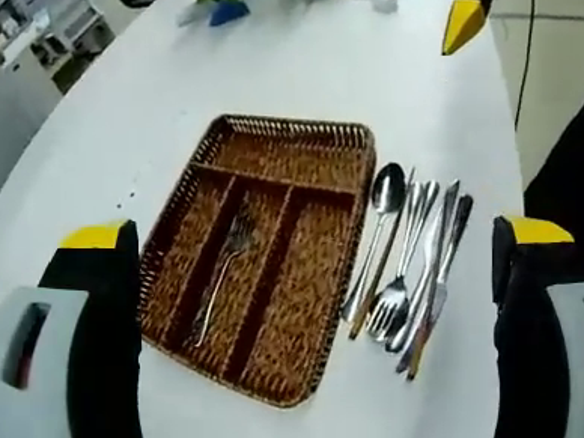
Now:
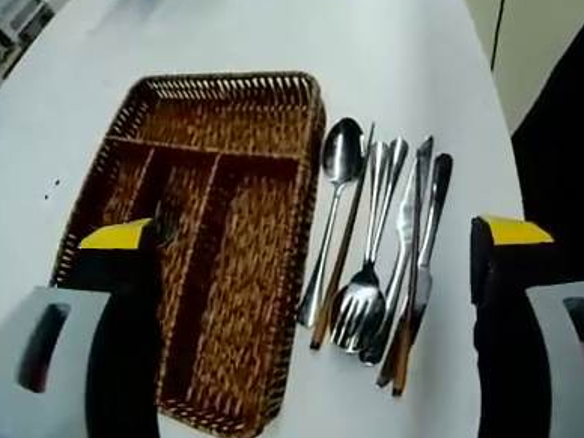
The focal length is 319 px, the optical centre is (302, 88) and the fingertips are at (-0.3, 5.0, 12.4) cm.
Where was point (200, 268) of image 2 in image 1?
[269, 273]
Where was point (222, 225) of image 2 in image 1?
[288, 240]
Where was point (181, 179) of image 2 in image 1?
[254, 202]
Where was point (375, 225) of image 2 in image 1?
[408, 246]
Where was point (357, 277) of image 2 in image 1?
[390, 285]
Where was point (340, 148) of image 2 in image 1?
[387, 186]
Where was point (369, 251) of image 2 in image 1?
[401, 266]
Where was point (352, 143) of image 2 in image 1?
[396, 183]
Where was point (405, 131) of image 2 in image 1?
[438, 175]
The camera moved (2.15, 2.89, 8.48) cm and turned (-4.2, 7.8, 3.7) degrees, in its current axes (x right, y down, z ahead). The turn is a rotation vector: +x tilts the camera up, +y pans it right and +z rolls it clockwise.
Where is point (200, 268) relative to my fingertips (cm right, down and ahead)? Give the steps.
Match in image 1: (269, 273)
Lens distortion: too large to triangulate
Depth by eye ~ 23.8 cm
Right of the camera ~ -9.0 cm
Down from the camera ~ 15.9 cm
From the fingertips = (right, down, depth) - fingertips = (-9.0, 15.9, 23.8) - (-0.3, 5.0, 12.4) = (-8.7, 10.9, 11.4) cm
Between the fingers? no
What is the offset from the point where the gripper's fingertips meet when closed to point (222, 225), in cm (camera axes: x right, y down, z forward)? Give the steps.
Match in image 1: (288, 240)
Lens distortion: too large to triangulate
Depth by eye ~ 27.6 cm
Right of the camera ~ -7.6 cm
Down from the camera ~ 13.0 cm
From the fingertips = (right, down, depth) - fingertips = (-7.6, 13.0, 27.6) - (-0.3, 5.0, 12.4) = (-7.3, 8.0, 15.2) cm
Between the fingers? no
